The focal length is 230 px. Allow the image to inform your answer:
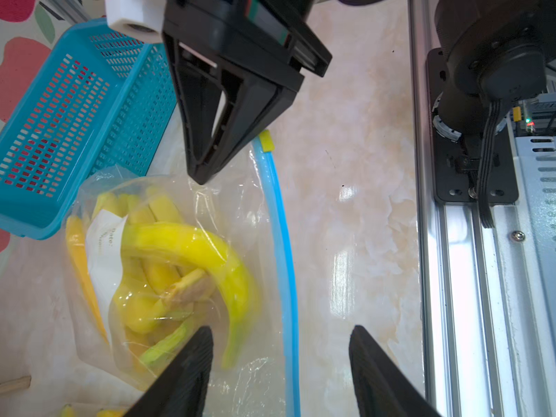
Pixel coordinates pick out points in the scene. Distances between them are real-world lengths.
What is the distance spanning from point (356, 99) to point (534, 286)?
0.270 metres

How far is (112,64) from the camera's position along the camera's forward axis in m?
0.491

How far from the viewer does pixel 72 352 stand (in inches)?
13.73

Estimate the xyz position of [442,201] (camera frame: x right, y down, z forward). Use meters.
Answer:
(0.176, -0.008, 0.246)

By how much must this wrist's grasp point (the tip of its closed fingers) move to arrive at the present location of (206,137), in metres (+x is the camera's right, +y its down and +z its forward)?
(-0.043, -0.087, 0.038)

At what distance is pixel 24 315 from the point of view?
40.4 cm

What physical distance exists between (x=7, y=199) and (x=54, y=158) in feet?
0.311

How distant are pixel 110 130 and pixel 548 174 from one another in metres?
0.513

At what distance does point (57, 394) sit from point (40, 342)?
88mm

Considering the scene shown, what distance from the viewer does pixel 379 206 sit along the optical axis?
0.271 metres

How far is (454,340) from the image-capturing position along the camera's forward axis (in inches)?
8.47

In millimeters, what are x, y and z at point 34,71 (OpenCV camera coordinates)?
(-531, -282, 517)

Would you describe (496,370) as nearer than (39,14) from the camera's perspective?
Yes

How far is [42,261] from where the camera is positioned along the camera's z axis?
0.434 metres

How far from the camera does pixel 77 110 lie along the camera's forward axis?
0.475 metres

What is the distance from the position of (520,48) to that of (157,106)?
44.7cm

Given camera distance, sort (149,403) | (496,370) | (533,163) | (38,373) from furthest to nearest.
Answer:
(38,373), (533,163), (496,370), (149,403)

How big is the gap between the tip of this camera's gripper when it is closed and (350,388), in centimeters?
18.9

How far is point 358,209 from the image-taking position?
27.9 centimetres

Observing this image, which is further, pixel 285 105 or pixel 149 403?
pixel 285 105

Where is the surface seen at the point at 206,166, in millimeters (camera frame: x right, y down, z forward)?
(-41, -23, 134)

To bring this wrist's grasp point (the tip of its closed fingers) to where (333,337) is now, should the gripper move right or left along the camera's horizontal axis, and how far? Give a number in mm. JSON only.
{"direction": "right", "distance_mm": 57}

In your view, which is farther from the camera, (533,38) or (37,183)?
(37,183)

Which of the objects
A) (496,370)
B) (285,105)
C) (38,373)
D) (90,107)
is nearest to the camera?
(285,105)

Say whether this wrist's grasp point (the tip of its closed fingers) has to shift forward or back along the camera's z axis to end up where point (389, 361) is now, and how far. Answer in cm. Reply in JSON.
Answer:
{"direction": "back", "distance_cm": 2.2}

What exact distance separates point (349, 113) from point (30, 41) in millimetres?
692

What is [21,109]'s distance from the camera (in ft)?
1.353
